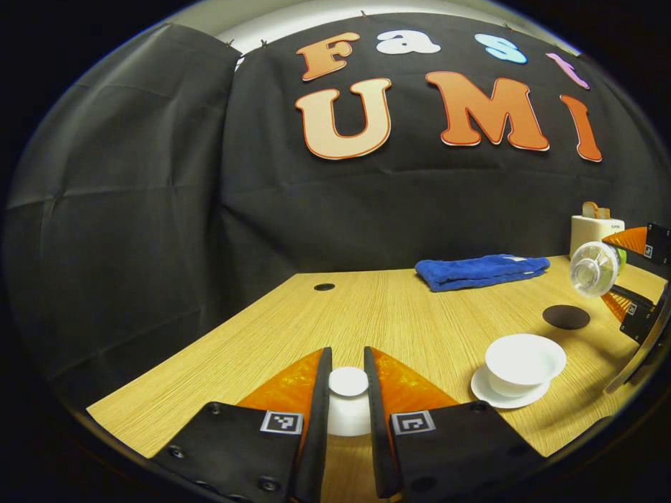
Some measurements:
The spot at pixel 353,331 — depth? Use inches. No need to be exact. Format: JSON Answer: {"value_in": 15}
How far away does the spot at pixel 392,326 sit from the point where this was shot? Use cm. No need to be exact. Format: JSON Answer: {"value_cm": 38}
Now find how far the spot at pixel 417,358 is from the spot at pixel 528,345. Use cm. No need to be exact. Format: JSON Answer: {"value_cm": 15}
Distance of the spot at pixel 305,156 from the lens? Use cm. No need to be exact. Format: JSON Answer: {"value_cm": 67}
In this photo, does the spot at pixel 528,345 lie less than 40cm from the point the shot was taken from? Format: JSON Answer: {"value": true}
